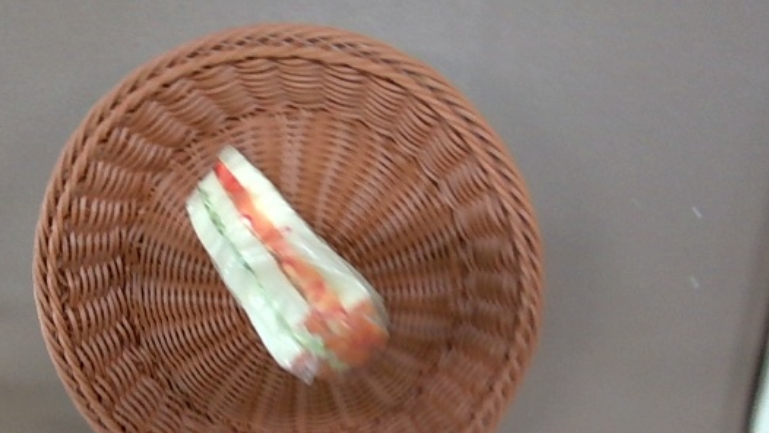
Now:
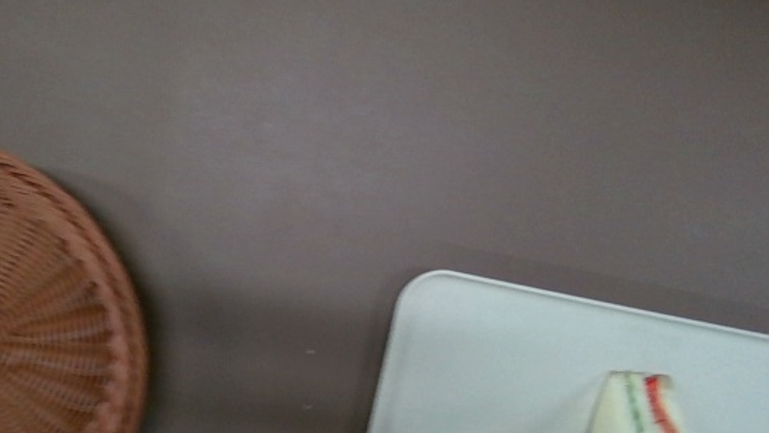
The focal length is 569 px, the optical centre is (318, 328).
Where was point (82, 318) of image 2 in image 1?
[423, 231]
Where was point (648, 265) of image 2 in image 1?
out of view
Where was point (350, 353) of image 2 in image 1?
[749, 204]
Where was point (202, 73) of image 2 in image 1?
out of view
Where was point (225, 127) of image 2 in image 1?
out of view
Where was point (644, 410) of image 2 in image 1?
out of view
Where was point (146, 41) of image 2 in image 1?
out of view
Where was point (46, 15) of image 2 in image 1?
out of view
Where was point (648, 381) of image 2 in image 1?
out of view
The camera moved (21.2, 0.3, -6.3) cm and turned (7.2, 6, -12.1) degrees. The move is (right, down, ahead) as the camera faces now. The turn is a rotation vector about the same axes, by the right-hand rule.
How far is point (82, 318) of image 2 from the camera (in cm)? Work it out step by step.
Same point in image 1: (423, 231)
Lens distortion: small
With the camera's turn undone = (423, 231) rotated by (-7.2, -6, 12.1) degrees = (372, 321)
Disparity in x = 372 − 82 = 290 px
Pixels from centre = 372 − 318 = 54 px
Depth = (focal length × move right − pixels from centre × move ahead) ÷ disparity = (569 × 21.2 − 54 × (-6.3)) ÷ 290 = (12062.8 − (-340.2)) ÷ 290 = 12403 ÷ 290 = 42.8 cm
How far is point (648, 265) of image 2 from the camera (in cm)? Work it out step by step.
Same point in image 1: out of view, so can't triangulate
Depth by eye ≈ 43.6 cm
